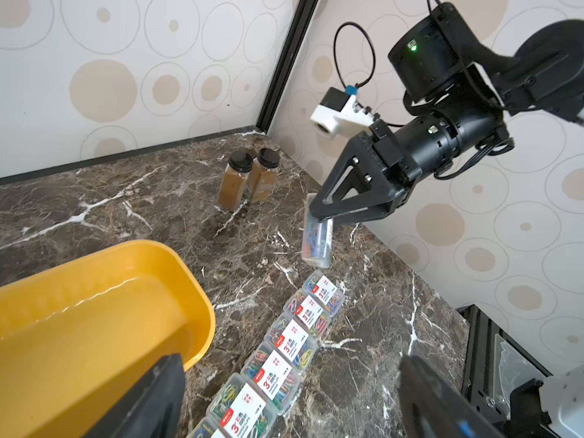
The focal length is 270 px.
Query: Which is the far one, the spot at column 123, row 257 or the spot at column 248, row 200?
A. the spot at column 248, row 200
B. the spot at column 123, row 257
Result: A.
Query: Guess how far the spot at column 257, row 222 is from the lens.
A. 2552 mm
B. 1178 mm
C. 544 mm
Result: C.
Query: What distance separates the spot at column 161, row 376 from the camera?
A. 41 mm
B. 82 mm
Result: B.
